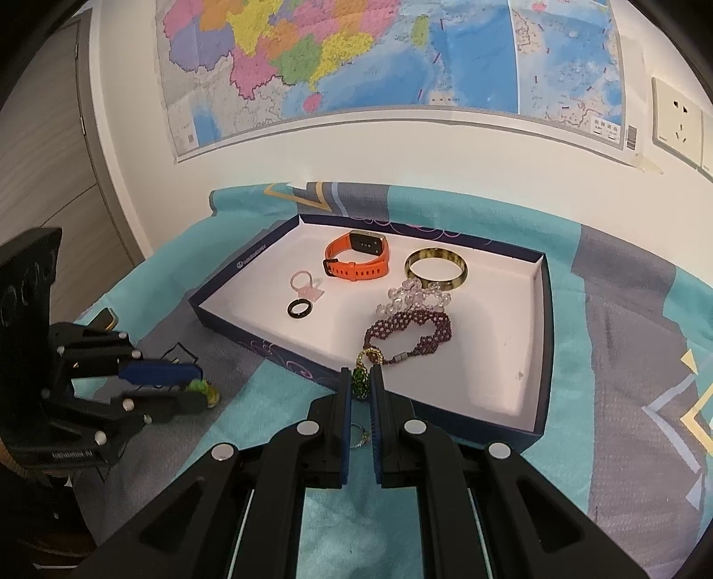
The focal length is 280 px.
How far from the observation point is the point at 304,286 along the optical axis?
0.879 ft

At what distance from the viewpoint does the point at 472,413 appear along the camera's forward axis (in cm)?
15.2

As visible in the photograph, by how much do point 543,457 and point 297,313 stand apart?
0.218 metres

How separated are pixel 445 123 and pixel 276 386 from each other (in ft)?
1.070

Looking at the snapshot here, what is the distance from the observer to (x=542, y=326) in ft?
0.569

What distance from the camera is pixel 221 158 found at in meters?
0.467

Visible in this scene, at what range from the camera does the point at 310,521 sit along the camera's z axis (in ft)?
0.379

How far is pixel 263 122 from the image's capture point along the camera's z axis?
366mm

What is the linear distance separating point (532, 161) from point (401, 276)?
210 mm

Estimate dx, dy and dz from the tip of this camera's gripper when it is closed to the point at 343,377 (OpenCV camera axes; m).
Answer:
(-0.007, -0.008, -0.018)

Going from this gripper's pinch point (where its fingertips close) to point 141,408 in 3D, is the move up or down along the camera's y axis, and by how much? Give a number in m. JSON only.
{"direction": "down", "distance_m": 0.018}

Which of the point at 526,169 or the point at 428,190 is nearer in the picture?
the point at 526,169

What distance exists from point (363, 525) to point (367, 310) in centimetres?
16.4

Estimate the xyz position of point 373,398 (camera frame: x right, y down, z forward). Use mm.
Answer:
(6, 33, 96)

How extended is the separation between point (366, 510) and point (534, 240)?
315mm

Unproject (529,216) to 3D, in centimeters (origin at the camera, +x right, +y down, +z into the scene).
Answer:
(20.1, -10.7, 26.2)

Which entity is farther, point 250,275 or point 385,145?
point 385,145

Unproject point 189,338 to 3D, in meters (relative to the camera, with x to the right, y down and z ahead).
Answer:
(-0.168, 0.030, 0.234)

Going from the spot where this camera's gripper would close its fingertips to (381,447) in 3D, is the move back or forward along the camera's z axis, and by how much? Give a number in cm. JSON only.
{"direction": "back", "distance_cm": 5.5}

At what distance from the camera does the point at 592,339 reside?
169mm

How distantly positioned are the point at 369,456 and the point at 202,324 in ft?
0.676

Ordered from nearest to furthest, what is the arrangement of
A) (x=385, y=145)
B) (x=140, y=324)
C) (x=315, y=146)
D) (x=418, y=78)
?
(x=418, y=78), (x=140, y=324), (x=385, y=145), (x=315, y=146)

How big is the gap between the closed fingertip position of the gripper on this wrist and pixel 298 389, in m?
0.072

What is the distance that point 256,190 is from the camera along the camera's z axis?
0.452 m

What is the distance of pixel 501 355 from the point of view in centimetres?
17.9

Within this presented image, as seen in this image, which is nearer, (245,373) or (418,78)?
(245,373)

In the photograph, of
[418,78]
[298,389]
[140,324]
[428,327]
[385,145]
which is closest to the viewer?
[298,389]
